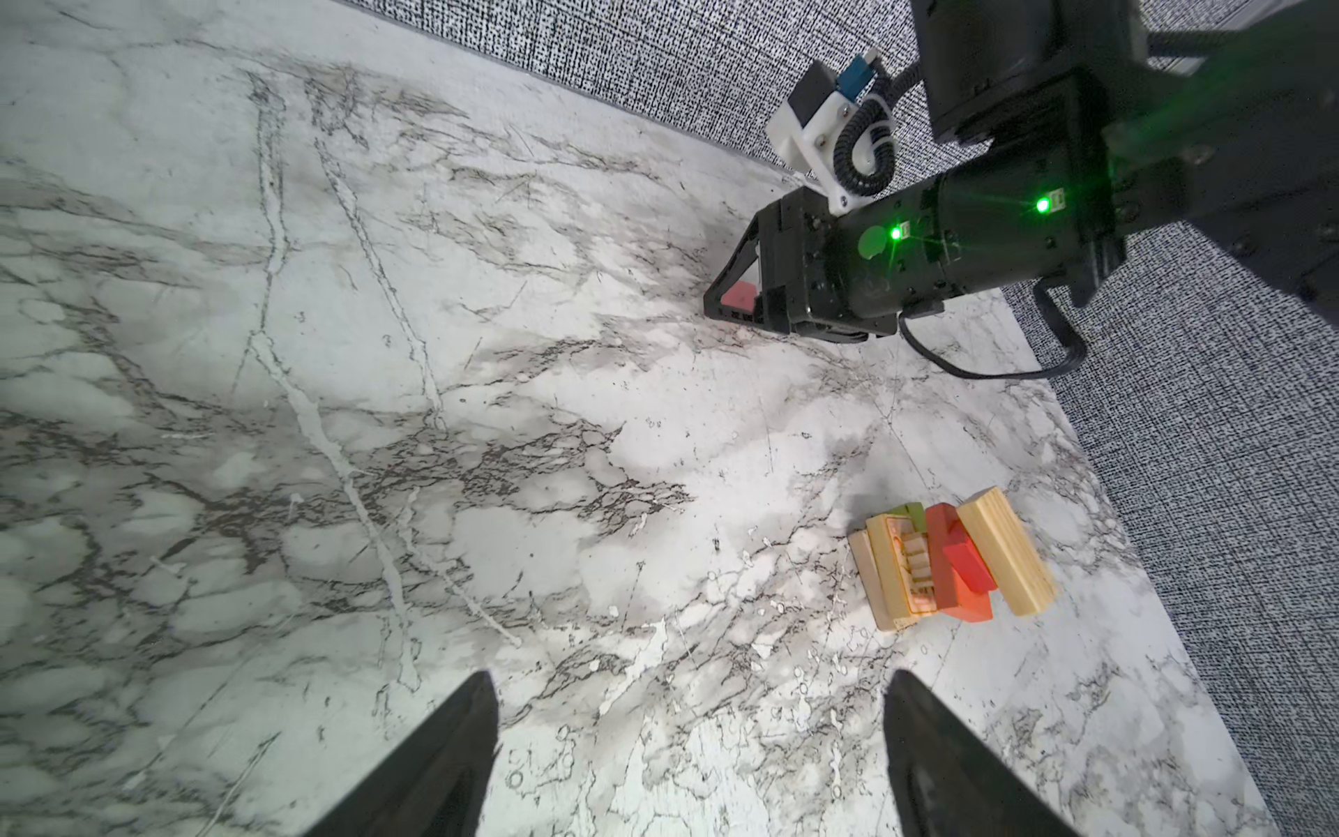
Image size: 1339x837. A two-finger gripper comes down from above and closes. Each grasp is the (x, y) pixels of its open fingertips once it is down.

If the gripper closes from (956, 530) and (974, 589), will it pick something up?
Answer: No

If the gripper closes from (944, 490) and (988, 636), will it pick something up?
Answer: Yes

